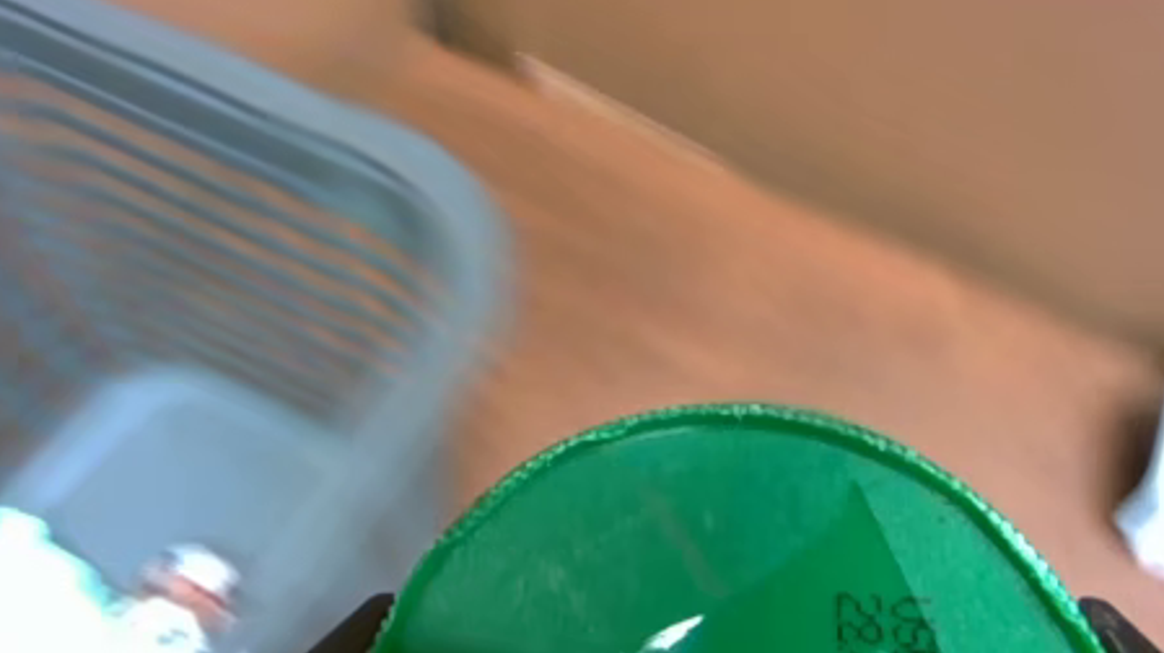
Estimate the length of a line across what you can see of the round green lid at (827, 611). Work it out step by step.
Actual size ≈ 5.8 cm
Opposite edges: (395, 611), (1077, 611)
Apparent size = 1077 − 395 = 682 px
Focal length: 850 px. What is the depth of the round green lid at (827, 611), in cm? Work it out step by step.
Distance from the camera = focal length × actual size / apparent size = 850 × 5.8 / 682 = 7.2 cm
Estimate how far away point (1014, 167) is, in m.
0.579
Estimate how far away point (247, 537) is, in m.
0.462
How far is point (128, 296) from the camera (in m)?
0.443
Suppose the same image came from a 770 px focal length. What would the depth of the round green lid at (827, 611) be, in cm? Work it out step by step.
Distance from the camera = focal length × actual size / apparent size = 770 × 5.8 / 682 = 6.5 cm
